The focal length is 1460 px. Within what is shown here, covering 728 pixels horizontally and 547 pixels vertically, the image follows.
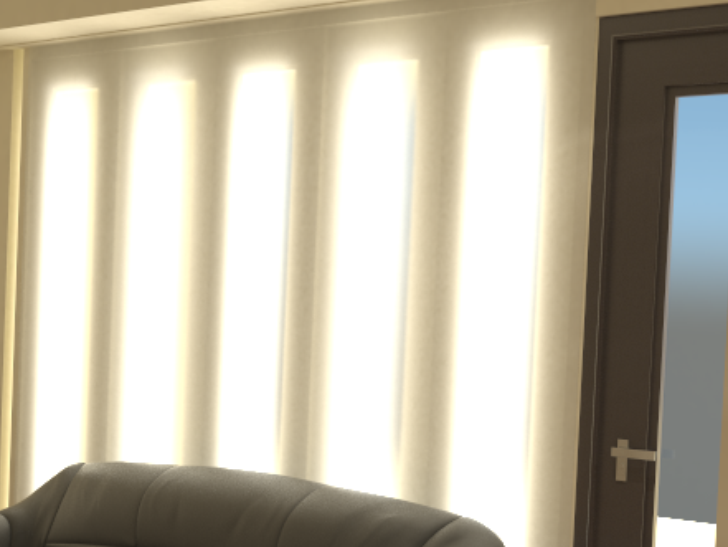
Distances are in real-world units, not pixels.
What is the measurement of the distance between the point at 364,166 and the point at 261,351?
2.68ft

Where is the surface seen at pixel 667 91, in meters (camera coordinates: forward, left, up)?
(4.53, -0.94, 0.56)

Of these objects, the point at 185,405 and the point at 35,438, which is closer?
the point at 185,405

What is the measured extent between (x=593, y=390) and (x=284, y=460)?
4.38 ft

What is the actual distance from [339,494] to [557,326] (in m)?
0.92

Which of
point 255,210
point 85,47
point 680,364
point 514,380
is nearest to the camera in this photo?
point 680,364

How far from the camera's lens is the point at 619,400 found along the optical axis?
455 cm

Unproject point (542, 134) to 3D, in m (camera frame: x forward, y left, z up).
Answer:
(4.75, -0.58, 0.45)

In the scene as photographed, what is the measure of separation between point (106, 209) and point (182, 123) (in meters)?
0.54

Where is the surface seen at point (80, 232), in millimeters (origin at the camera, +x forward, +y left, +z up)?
(6195, 1182, 168)

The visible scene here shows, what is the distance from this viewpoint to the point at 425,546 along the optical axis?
179 inches

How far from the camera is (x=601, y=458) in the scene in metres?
4.58

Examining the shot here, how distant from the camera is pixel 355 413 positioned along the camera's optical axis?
5.18 m

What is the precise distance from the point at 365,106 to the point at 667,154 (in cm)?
119

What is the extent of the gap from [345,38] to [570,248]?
1.23 metres

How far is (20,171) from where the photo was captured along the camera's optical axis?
6.50m

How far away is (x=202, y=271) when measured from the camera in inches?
225

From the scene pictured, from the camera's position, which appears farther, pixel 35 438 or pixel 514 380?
pixel 35 438

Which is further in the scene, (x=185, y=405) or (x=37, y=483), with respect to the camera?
(x=37, y=483)

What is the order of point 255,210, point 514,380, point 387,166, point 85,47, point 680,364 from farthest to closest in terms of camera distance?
point 85,47, point 255,210, point 387,166, point 514,380, point 680,364

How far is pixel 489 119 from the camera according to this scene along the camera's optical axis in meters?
4.89

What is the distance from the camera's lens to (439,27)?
5042 millimetres

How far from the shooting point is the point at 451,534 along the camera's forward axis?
4544 mm
